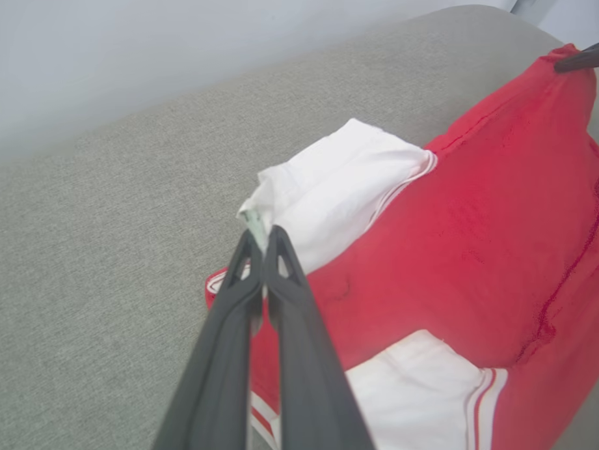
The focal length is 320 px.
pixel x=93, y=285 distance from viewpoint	234 millimeters
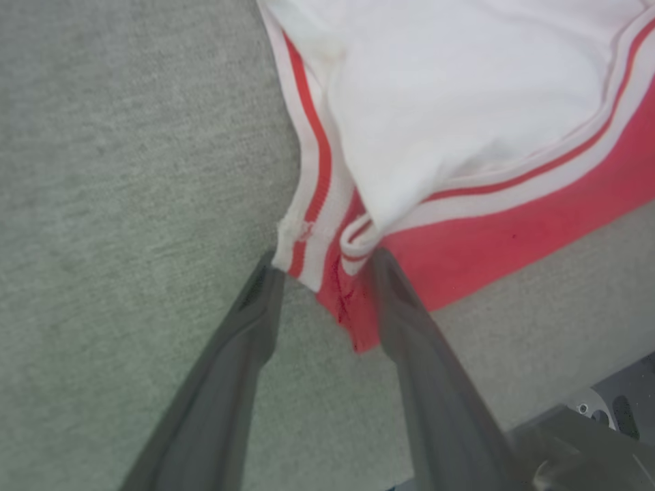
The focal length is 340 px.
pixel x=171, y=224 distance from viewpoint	102 millimeters
